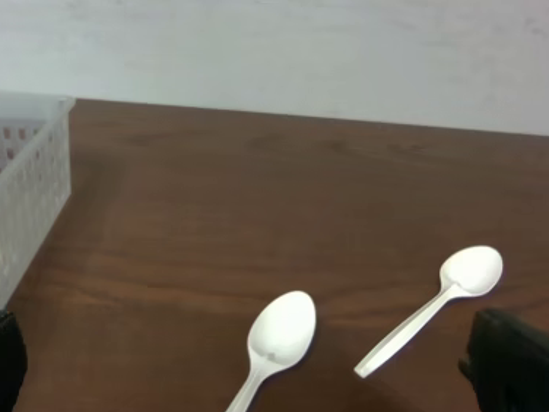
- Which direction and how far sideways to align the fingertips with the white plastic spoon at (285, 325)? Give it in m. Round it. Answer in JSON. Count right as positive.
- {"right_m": 0.03}
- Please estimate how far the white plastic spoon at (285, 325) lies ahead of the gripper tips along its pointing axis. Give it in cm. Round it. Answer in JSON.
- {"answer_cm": 16}
